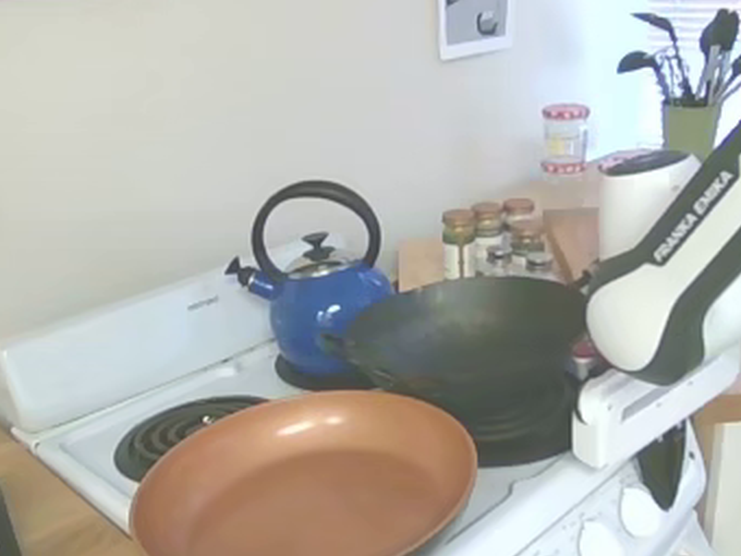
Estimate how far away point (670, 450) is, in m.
0.801
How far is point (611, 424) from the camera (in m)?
0.728
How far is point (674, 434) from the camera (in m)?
0.798
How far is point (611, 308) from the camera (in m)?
0.598
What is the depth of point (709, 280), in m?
0.534
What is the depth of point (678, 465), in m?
0.816
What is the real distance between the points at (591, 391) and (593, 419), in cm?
2.4
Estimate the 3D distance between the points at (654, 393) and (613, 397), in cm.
5.9
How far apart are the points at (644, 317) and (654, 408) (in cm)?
20.9
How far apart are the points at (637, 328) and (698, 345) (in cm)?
4.1
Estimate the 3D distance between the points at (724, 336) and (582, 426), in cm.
17.7
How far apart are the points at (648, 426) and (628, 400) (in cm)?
4.4
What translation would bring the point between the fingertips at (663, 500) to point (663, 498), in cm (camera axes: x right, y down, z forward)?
-0.5, -0.6, -1.7
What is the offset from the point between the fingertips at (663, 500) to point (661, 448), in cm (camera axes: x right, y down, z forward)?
-1.7, -5.9, -4.5
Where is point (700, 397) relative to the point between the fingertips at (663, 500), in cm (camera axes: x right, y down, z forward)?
2.1, -10.5, -4.3
